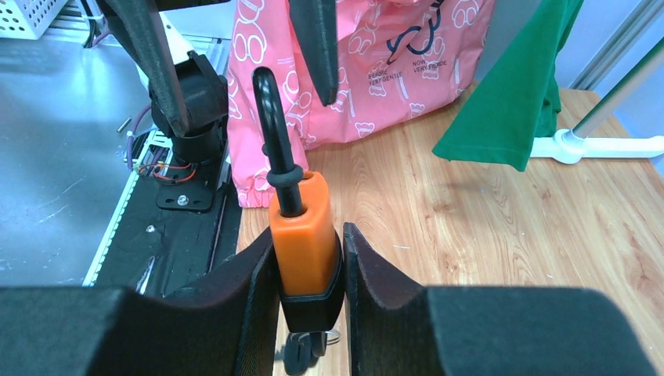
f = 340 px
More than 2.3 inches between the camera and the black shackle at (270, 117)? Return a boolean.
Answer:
true
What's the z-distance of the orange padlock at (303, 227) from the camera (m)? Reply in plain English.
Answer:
Looking through the camera, the orange padlock at (303, 227) is about 0.099 meters away.
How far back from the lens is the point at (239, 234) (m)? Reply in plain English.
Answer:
The range from the camera to the point at (239, 234) is 0.428 meters.
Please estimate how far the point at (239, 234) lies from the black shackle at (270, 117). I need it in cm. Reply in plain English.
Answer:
From the point at (239, 234) to the black shackle at (270, 117) it is 36.0 centimeters.
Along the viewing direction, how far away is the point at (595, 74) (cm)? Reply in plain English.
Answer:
Measured from the camera, the point at (595, 74) is 71.3 centimeters away.
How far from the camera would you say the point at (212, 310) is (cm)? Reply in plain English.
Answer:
The camera sees the point at (212, 310) at a depth of 5.3 centimeters.
